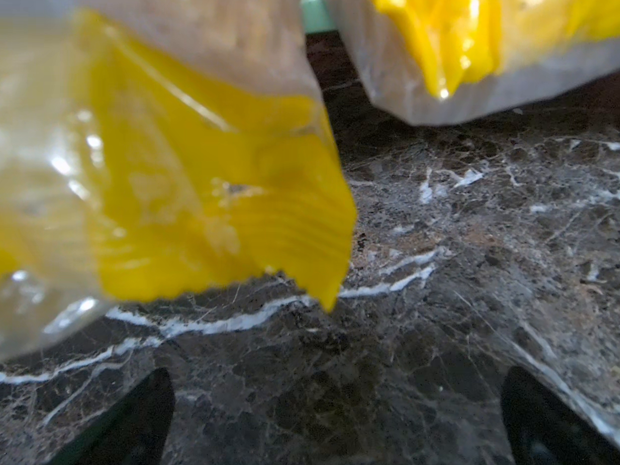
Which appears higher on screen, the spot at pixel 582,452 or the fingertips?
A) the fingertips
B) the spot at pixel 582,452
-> A
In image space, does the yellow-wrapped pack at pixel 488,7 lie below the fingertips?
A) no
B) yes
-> A
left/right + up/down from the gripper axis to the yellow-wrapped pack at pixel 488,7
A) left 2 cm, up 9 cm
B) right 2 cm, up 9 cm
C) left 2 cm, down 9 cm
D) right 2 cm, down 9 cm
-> B
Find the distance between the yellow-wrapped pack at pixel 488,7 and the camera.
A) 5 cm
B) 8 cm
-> A
